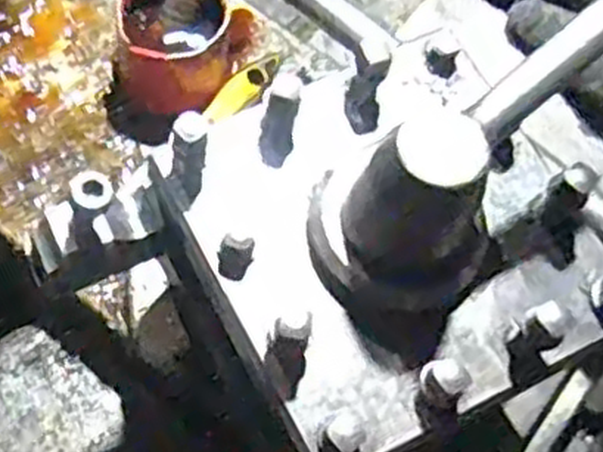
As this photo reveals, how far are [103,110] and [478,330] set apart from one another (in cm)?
28.1

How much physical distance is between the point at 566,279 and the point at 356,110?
10.0 cm

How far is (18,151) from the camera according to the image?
1.666 ft

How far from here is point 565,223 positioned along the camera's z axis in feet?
1.149

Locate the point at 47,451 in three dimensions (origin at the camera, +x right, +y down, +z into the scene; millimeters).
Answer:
(-139, 123, 489)

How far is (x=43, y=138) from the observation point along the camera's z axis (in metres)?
0.513

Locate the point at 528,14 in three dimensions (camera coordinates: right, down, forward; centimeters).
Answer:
(11.9, -11.3, 49.3)

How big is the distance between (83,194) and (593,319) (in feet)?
0.618

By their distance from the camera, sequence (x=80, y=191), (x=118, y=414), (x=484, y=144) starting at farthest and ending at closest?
1. (x=118, y=414)
2. (x=80, y=191)
3. (x=484, y=144)

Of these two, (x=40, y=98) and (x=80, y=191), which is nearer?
(x=80, y=191)

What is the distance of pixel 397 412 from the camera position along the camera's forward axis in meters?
0.317

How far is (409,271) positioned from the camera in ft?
1.044

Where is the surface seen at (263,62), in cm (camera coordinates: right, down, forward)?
(-2.3, -9.7, 53.7)

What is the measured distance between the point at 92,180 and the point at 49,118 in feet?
0.694

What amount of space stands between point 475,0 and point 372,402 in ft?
0.897

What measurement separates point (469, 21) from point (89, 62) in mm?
221

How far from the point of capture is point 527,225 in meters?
0.349

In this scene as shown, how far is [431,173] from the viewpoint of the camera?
0.279 m

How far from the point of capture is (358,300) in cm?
32.3

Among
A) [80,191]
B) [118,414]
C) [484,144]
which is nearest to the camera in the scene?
[484,144]

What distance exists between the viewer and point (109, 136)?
0.517 metres

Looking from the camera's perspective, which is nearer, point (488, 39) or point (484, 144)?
point (484, 144)

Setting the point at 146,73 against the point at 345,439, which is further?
the point at 146,73
